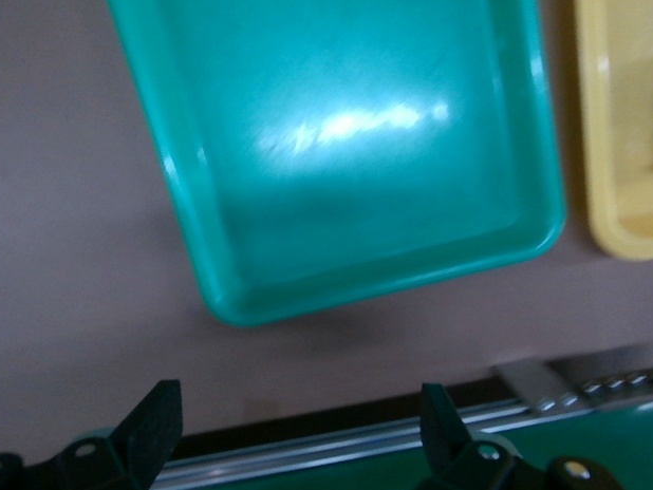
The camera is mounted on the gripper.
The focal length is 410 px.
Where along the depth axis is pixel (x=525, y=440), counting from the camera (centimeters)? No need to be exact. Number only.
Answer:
25
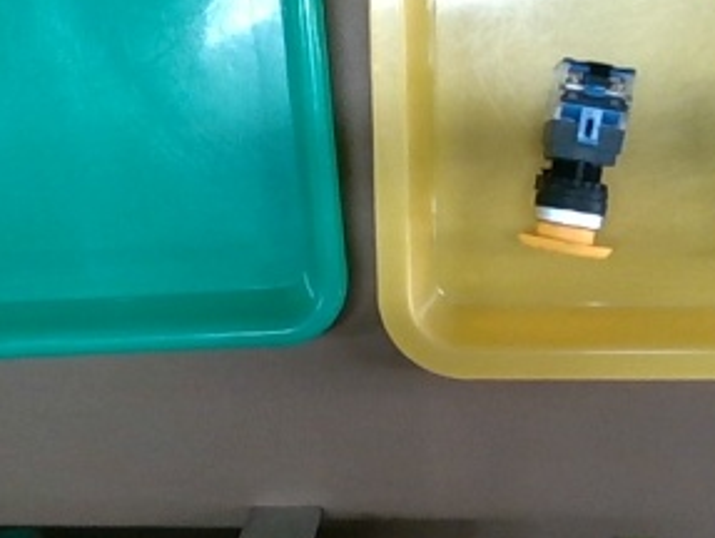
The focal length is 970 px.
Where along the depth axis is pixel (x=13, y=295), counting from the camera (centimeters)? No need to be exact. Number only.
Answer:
46
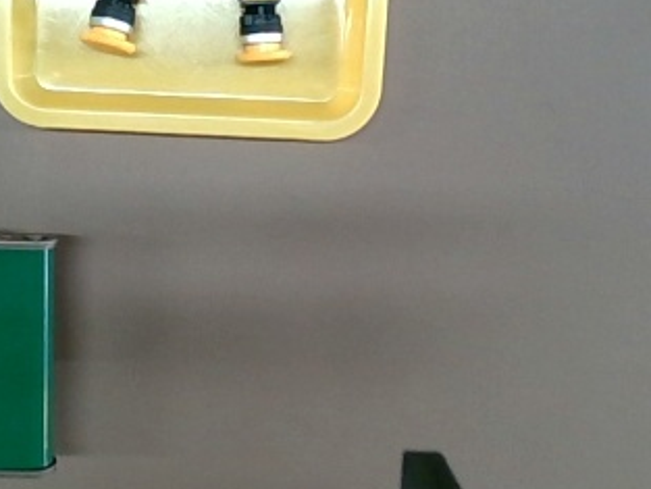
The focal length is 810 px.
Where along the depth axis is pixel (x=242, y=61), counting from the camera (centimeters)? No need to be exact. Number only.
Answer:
56
